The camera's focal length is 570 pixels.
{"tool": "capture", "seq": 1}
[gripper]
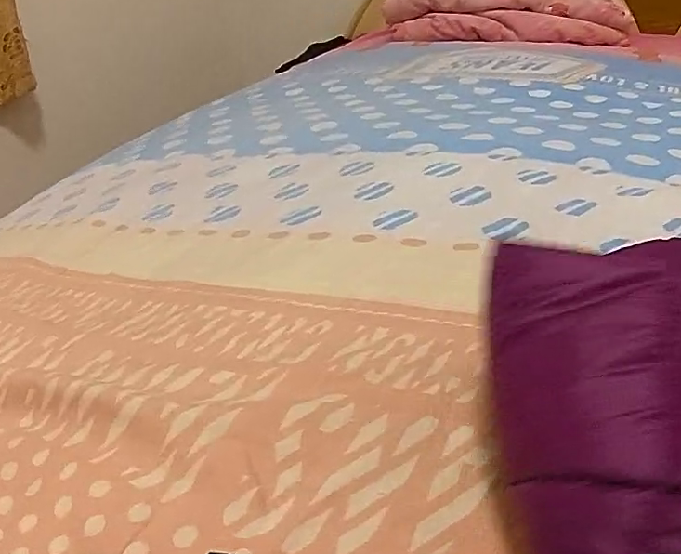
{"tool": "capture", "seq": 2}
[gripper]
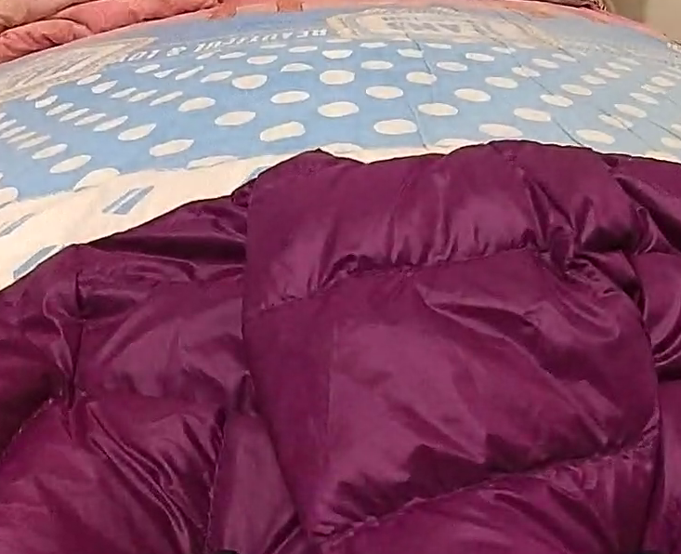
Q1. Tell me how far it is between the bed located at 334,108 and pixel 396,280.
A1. 309 millimetres.

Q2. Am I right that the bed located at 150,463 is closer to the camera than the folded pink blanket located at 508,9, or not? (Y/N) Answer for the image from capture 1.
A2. Y.

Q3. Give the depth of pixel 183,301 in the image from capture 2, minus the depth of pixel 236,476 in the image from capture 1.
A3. -32 millimetres.

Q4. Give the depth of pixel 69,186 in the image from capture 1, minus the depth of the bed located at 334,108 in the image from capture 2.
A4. 229 millimetres.

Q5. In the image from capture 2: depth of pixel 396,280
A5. 134 millimetres.

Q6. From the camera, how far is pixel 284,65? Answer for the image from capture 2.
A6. 543 millimetres.

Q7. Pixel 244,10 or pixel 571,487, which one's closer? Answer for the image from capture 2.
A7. Pixel 571,487.

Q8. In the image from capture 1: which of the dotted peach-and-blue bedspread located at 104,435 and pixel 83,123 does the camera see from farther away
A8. Pixel 83,123.

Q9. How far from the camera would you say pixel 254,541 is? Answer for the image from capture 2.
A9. 110 millimetres.

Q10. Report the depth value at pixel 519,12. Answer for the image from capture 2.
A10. 956 millimetres.

